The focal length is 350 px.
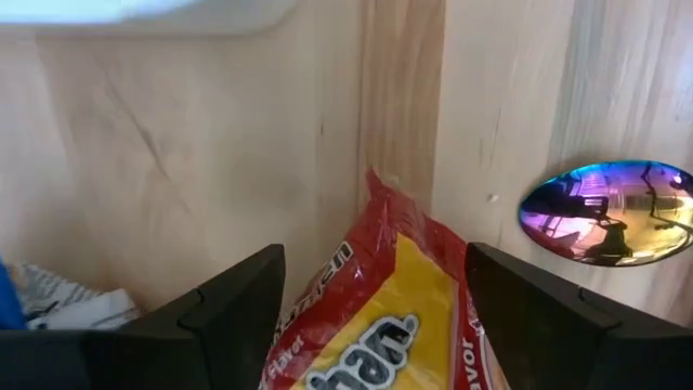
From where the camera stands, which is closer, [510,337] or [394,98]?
[510,337]

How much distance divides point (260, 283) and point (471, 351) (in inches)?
2.53

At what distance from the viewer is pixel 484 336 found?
0.340ft

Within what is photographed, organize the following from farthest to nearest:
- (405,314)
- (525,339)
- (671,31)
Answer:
(671,31), (405,314), (525,339)

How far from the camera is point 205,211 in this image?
0.13m

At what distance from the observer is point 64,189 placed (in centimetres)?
12.5

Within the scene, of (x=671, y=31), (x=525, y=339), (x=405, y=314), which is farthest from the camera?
(x=671, y=31)

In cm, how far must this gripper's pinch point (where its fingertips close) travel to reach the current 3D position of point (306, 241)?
3.8

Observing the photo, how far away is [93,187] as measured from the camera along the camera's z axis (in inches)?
4.95

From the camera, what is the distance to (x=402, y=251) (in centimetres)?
9.9

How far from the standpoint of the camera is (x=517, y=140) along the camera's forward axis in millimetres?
128

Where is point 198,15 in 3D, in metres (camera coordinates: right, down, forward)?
(-0.047, -0.058, 0.110)

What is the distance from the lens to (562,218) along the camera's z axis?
133 millimetres

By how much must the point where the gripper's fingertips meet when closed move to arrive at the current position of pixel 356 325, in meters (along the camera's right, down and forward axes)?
(-0.008, 0.016, -0.012)

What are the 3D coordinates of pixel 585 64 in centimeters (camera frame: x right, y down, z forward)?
(8.2, -4.7, 12.1)

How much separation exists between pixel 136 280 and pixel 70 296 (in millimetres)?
22

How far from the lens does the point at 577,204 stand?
13.1cm

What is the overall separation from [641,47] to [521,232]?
76 millimetres

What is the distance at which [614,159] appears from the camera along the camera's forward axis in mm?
133

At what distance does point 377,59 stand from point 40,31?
106 mm

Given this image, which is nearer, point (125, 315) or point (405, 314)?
point (405, 314)

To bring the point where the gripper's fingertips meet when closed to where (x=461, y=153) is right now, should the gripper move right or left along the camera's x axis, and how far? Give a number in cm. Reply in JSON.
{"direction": "right", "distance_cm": 3.1}

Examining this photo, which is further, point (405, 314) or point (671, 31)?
point (671, 31)

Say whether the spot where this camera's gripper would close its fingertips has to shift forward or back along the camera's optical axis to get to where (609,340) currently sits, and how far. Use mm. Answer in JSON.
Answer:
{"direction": "back", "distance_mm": 53}

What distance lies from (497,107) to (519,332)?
78mm

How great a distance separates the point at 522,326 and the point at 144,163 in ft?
0.42

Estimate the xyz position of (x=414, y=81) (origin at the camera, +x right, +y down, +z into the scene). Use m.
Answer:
(0.022, -0.040, 0.120)
